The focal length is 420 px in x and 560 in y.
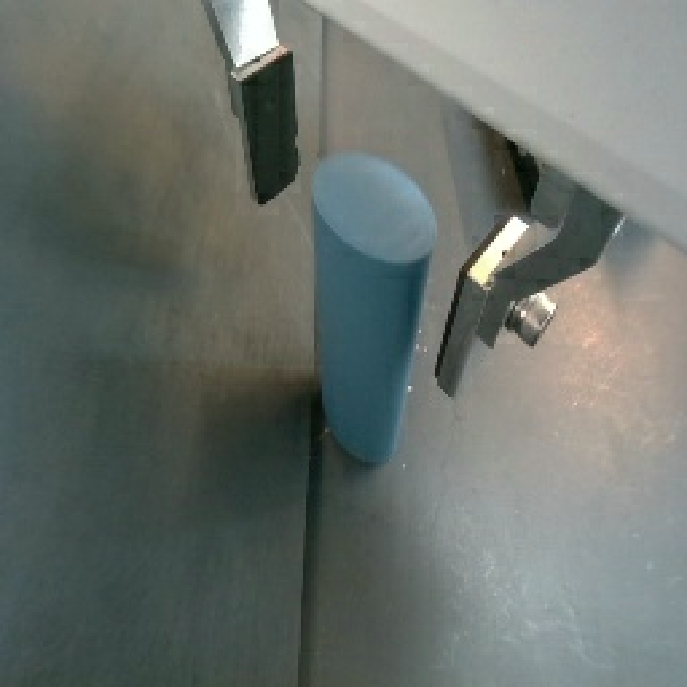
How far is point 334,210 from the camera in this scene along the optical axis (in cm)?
12.1

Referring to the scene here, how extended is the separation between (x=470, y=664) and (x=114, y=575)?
0.128 m

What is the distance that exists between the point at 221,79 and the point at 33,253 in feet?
0.444

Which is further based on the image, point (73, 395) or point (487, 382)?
point (487, 382)

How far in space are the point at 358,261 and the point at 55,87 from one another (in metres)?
0.128

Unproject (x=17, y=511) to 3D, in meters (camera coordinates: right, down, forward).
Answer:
(-0.082, 0.033, 0.107)

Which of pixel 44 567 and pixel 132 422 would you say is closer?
pixel 44 567

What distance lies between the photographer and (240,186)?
21.0 cm

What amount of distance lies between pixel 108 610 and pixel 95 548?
13 millimetres

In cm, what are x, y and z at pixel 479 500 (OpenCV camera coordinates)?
(6.4, 5.2, 18.6)

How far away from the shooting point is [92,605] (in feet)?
0.368

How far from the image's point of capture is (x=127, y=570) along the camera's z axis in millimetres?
121

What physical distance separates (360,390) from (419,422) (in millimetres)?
59

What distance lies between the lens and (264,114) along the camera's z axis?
0.135 m

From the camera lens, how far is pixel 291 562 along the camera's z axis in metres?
0.161

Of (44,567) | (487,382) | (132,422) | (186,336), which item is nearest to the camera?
(44,567)

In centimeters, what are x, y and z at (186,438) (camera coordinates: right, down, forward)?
(-5.2, 2.5, 14.6)

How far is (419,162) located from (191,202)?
169mm

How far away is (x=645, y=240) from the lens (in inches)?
10.03

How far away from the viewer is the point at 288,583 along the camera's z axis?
15.7 cm

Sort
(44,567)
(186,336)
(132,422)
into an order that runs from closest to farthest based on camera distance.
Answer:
(44,567)
(132,422)
(186,336)

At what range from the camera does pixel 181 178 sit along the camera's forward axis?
0.183 metres
